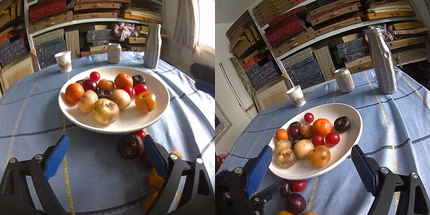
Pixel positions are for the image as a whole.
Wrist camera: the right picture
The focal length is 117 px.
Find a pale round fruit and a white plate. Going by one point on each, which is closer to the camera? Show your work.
Pale round fruit: at (303, 148), depth ≈ 24.0 cm
White plate: at (303, 172), depth ≈ 21.7 cm
Compare the depths: 21.7 < 24.0
Closer to the camera: white plate
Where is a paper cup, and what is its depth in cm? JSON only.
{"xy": [296, 96], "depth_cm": 51.0}
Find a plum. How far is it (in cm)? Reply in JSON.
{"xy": [295, 203], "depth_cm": 15.0}
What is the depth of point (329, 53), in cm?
117.7
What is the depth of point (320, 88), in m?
0.594
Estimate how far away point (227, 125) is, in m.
1.221
